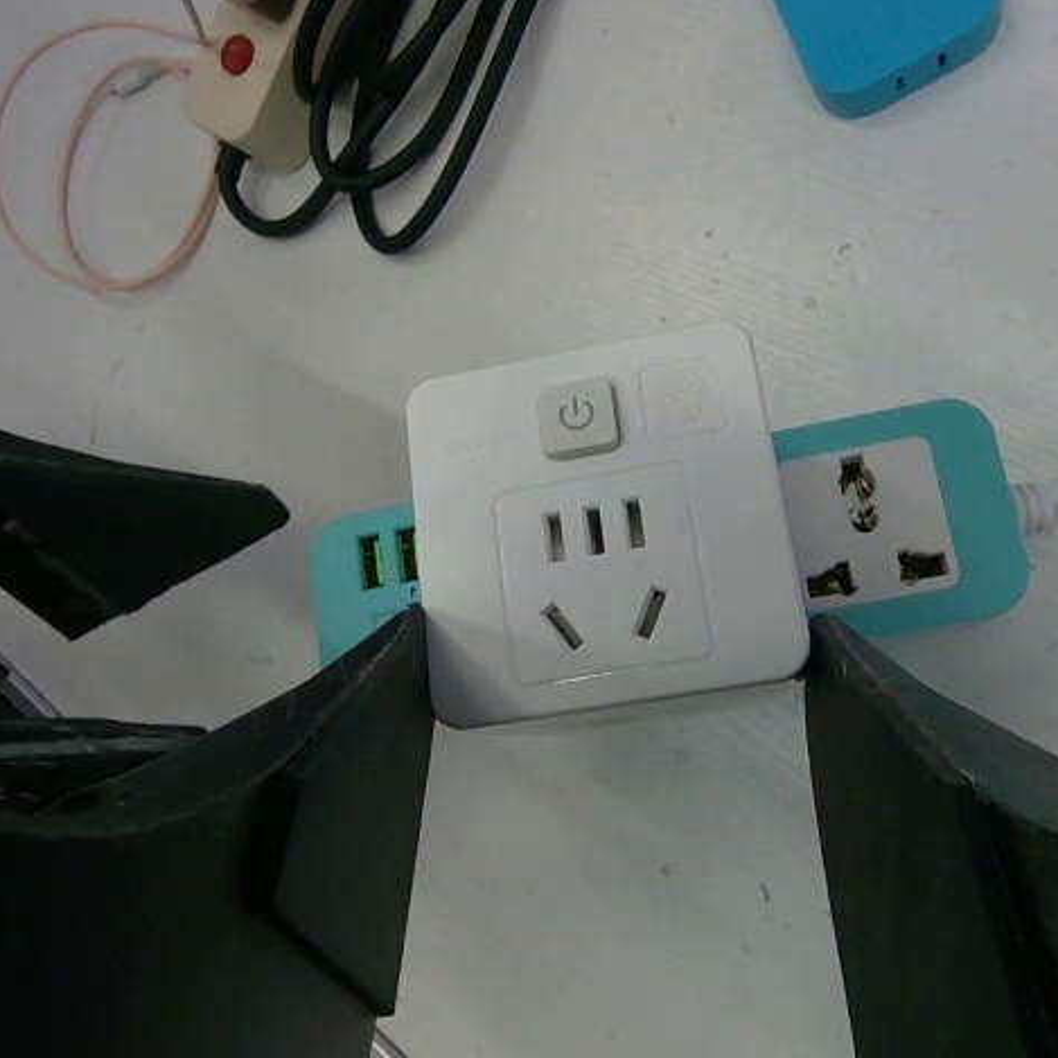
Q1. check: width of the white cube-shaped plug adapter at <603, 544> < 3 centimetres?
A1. no

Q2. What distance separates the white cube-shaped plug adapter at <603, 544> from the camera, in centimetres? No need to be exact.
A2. 14

